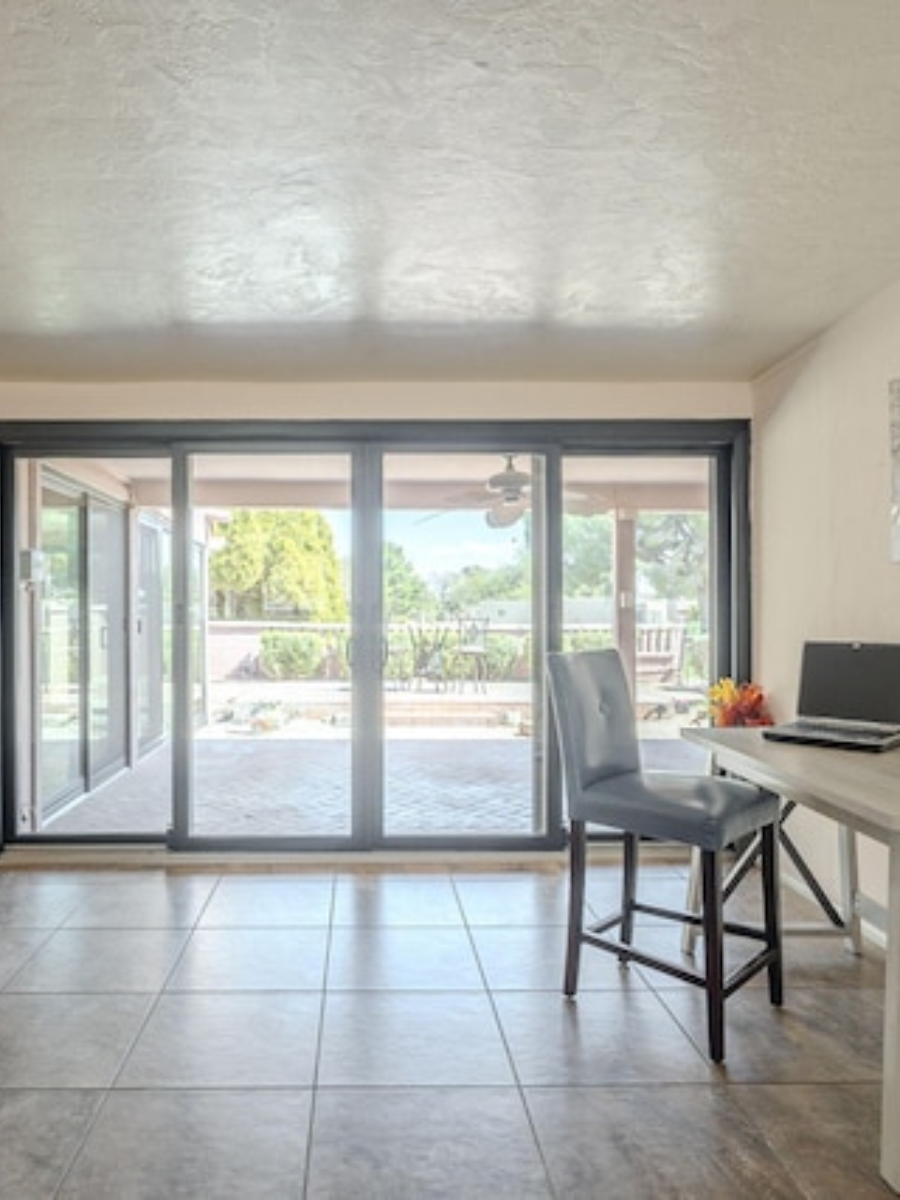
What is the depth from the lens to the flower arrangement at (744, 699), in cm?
395.9
